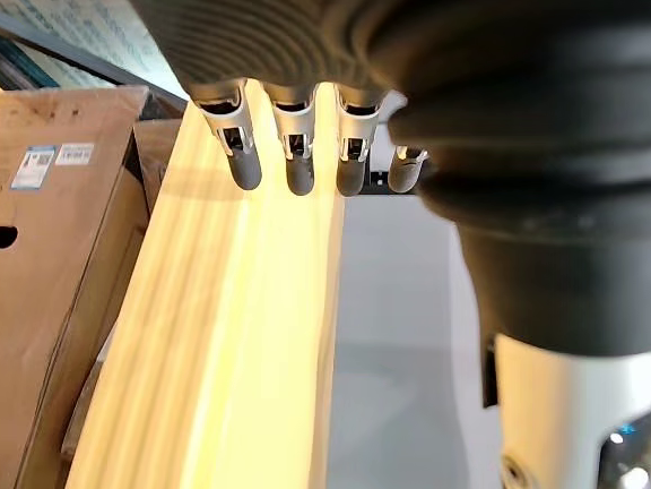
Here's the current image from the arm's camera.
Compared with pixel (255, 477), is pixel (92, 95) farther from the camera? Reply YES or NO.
YES.
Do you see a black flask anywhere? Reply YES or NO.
NO.
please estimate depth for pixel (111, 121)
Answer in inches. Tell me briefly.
Somewhere near 16.9 inches.
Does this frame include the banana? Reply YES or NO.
NO.
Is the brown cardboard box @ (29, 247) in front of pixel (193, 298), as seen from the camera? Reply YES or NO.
NO.
